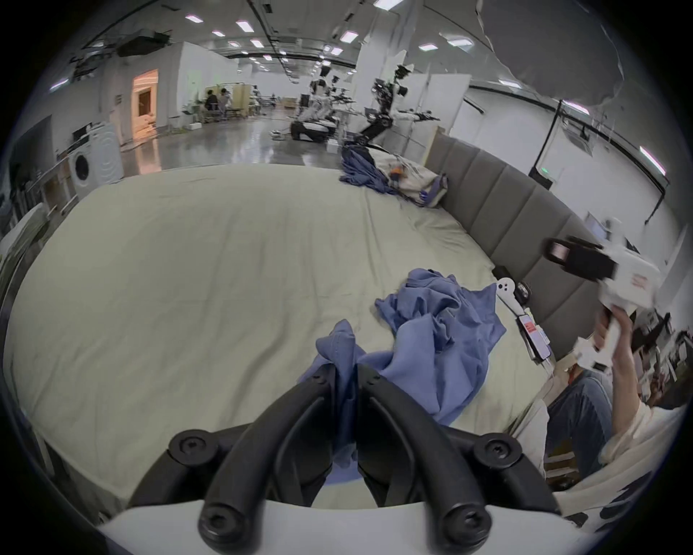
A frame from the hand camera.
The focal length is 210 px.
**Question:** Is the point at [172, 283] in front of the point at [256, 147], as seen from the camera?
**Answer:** Yes

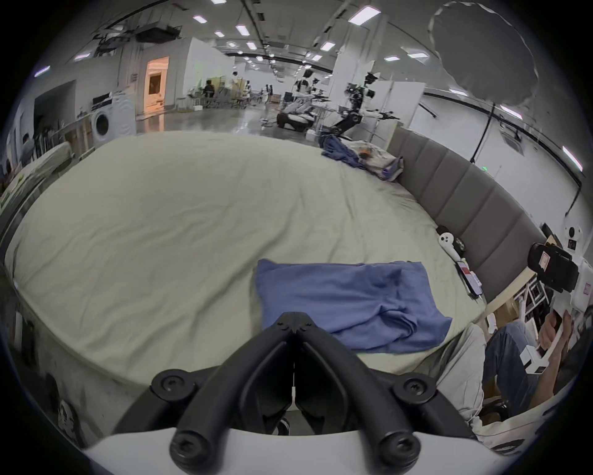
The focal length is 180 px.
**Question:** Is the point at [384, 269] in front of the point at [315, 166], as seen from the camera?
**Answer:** Yes

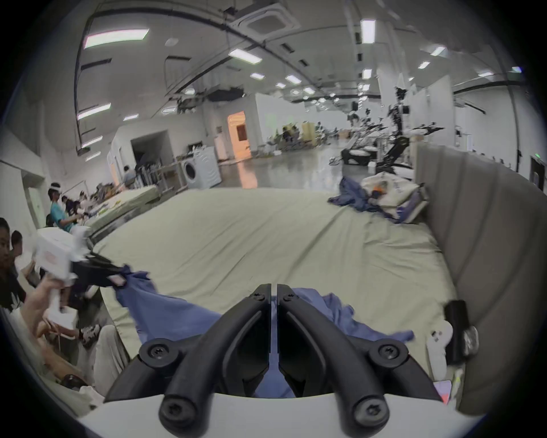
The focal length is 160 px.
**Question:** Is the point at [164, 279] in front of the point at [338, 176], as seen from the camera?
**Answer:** Yes

